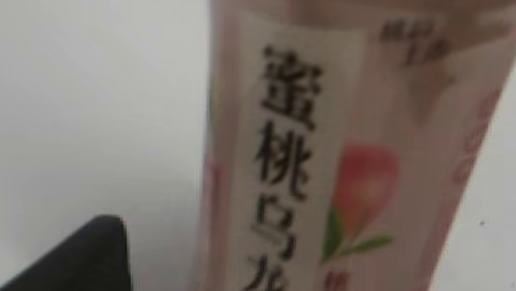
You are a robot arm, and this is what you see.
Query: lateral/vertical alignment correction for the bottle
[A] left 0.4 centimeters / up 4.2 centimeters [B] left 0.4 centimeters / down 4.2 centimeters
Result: [A]
